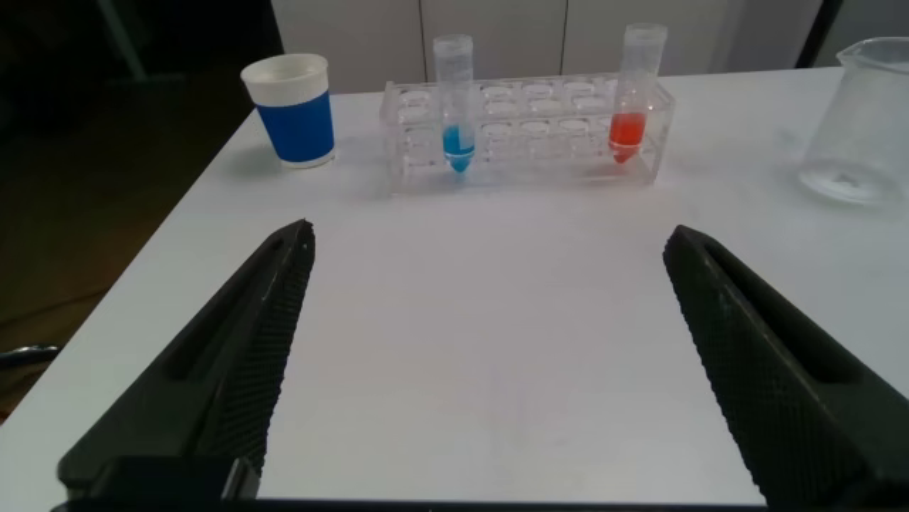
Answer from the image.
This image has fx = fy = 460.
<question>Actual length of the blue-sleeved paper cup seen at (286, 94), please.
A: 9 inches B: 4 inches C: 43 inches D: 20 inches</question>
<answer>B: 4 inches</answer>
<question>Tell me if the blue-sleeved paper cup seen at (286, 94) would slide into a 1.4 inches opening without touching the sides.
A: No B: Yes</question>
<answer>A: No</answer>
